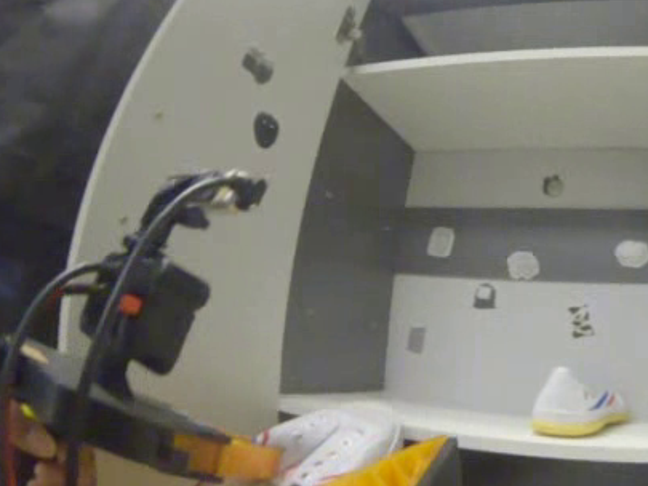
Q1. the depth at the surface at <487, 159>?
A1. Around 777 mm.

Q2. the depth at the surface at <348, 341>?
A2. Around 709 mm.

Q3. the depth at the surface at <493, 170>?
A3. Around 765 mm.

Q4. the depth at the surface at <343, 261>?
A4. Around 700 mm.

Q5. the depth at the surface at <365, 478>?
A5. Around 125 mm.

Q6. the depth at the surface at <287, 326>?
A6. Around 595 mm.

